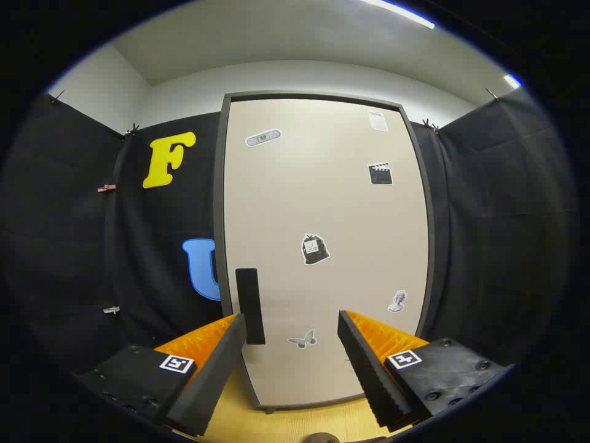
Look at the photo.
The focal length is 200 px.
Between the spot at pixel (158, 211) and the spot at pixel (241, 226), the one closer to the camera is the spot at pixel (241, 226).
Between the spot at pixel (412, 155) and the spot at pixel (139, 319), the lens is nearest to the spot at pixel (412, 155).
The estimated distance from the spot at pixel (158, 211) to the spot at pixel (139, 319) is 23.1in.
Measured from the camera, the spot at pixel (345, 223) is 11.1in away.
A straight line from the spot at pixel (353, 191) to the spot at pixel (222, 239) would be 8.0in long.
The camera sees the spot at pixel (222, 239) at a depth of 10.5in.
